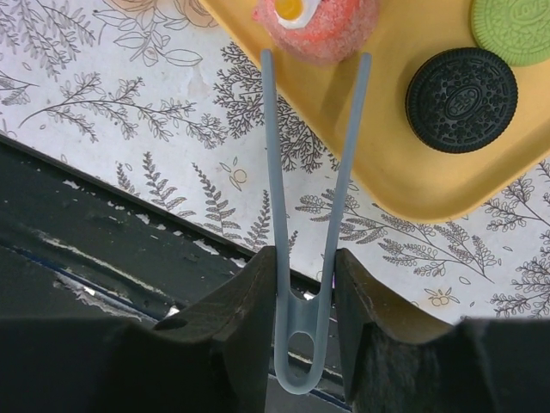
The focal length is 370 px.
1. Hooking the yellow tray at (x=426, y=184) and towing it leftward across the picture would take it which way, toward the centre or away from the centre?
toward the centre
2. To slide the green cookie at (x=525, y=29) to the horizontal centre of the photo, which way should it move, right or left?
left
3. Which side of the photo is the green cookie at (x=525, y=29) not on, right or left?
left
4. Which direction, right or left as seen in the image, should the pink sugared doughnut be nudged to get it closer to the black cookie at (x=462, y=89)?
right
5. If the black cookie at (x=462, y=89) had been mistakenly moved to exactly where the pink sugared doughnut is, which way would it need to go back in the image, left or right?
right
